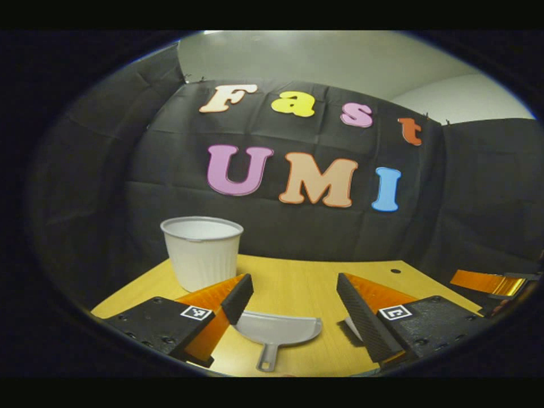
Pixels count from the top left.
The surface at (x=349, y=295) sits 10 cm from the camera.
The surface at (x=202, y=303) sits 9 cm from the camera.
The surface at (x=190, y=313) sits 7 cm from the camera.
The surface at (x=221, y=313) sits 8 cm from the camera.
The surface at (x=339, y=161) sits 63 cm from the camera.
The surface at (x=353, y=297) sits 9 cm from the camera.
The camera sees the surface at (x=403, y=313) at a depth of 5 cm.
